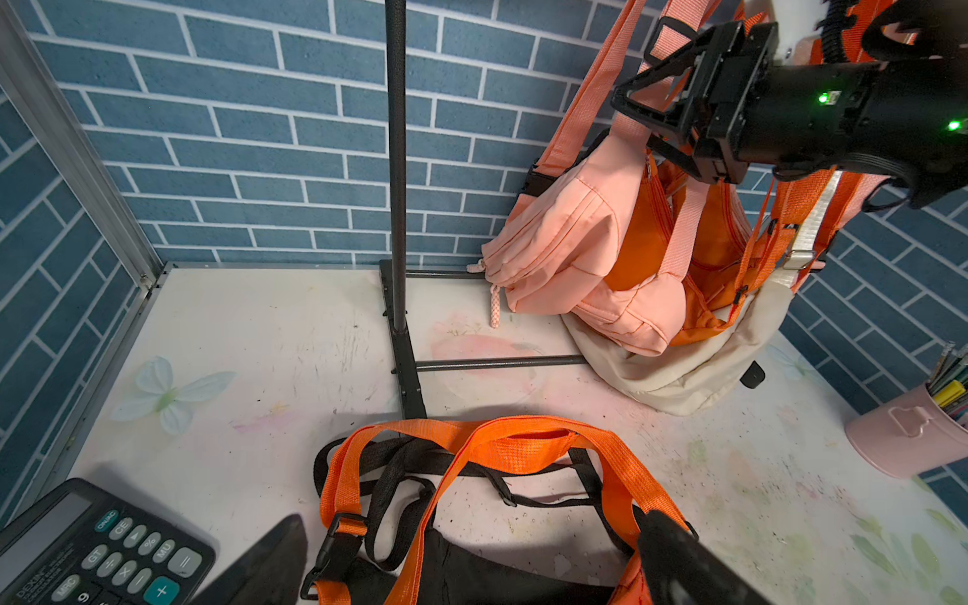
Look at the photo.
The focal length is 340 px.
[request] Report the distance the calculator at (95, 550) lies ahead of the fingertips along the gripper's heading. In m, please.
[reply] roughly 0.111 m
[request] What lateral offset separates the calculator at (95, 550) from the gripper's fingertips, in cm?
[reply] left: 31.9 cm
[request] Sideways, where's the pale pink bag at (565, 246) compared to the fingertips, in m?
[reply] right: 0.099 m
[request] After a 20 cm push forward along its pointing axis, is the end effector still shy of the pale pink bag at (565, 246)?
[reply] yes
